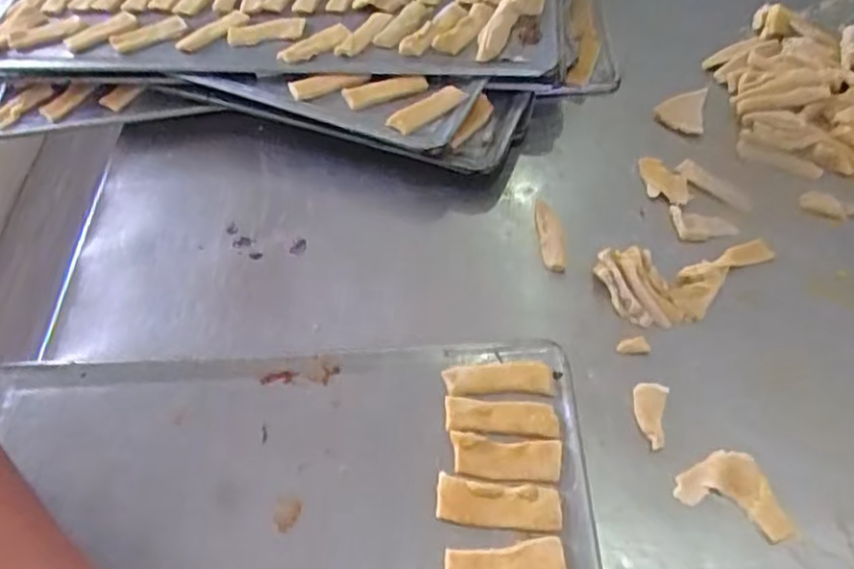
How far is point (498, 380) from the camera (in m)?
0.388
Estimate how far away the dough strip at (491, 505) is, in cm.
34.9
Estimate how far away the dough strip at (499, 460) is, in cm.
36.2
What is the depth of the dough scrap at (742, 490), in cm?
34.9
